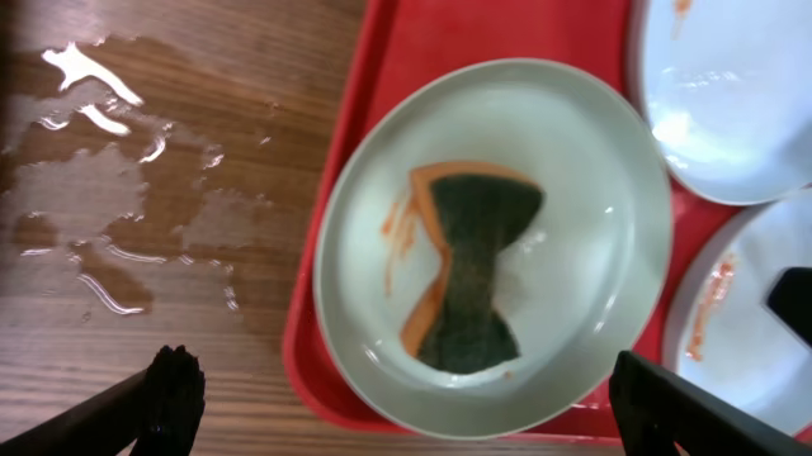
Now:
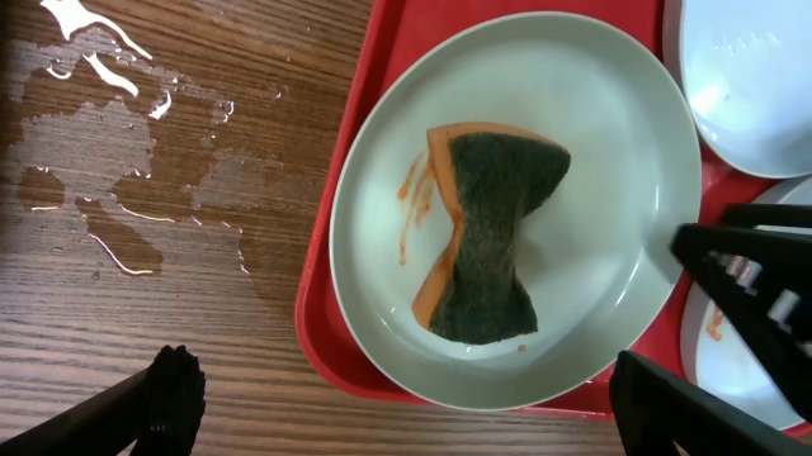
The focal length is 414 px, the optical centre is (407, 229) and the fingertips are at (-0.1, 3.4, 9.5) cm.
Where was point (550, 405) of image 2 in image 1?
[537, 431]
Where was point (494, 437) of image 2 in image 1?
out of view
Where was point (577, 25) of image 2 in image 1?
[547, 71]
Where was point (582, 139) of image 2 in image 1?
[557, 175]
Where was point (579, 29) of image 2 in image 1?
[548, 75]
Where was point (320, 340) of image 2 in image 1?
[307, 372]
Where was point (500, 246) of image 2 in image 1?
[482, 280]
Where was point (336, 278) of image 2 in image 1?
[324, 311]
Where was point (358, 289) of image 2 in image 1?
[345, 321]
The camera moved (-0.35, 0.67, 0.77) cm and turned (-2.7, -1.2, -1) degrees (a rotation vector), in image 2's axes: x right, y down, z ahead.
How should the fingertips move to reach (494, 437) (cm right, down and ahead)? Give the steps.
Match in image 1: out of view, so can't triangulate
Depth ≈ 24.3 cm
Right of the camera ≈ 5.2 cm
Down from the camera ≈ 12.4 cm
From the fingertips = (right, down, depth) - fingertips = (5.2, 12.4, 24.3) - (-0.1, 3.4, 9.5) = (5.3, 9.0, 14.8) cm
Between the fingers? no
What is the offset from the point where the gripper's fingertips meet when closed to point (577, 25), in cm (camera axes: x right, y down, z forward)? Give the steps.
Match in image 1: (547, 71)
Lens distortion: small
With the camera's turn undone = (547, 71) rotated by (2.7, 1.2, 1) degrees = (563, 50)
Parallax in y = 50 - 25 = 25 px
Pixels from centre = 50 - 229 = -179 px
Depth = (focal length * move down - pixels from centre * move ahead) / parallax = (414 * 0.67 - (-179) * 0.77) / 25 = (277.38 - (-137.83)) / 25 = 415.21 / 25 = 16.6 cm
Right of the camera = (x - centre x) * depth / focal length = (577 - 407) * 16.6 / 414 = 6.8 cm
Down from the camera = (y - centre y) * depth / focal length = (25 - 229) * 16.6 / 414 = -8.2 cm
From the fingertips = (right, down, depth) - fingertips = (6.8, -8.2, 16.6) - (-0.1, 3.4, 9.5) = (6.9, -11.6, 7.1) cm
Between the fingers? no
